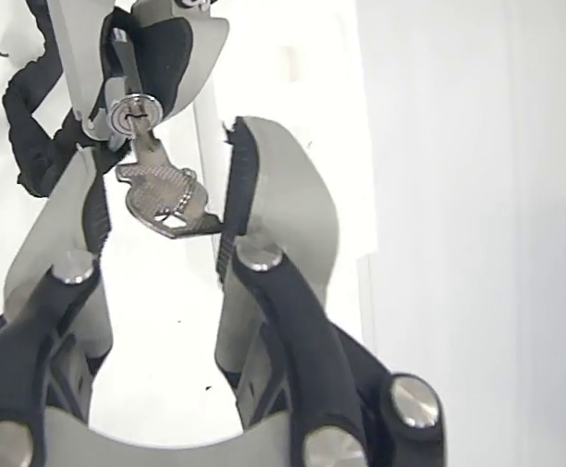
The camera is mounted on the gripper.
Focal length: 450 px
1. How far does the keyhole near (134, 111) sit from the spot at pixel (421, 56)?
162.4 centimeters.
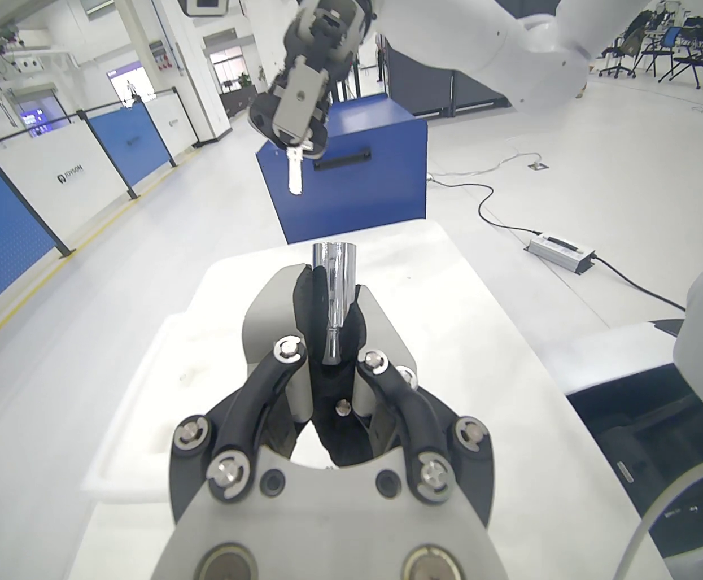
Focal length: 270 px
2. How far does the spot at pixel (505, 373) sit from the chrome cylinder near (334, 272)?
34.3 centimeters.
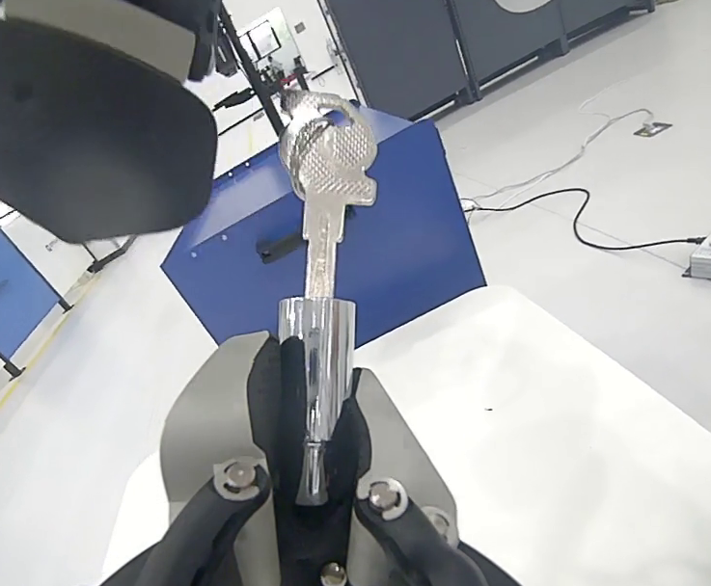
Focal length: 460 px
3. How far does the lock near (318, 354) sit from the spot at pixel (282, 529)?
4.1 centimeters.
